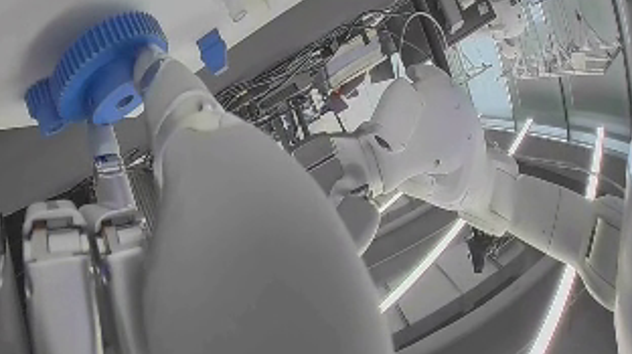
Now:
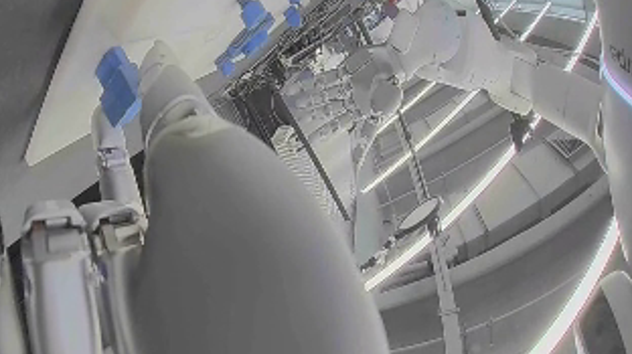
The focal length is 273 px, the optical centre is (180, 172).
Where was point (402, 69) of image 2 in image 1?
[379, 177]
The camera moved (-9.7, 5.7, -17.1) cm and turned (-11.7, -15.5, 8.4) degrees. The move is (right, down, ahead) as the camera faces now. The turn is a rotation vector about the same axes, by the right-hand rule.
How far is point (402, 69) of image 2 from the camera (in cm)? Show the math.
In image 1: (379, 177)
Lens distortion: too large to triangulate
Depth by eye: about 32.7 cm
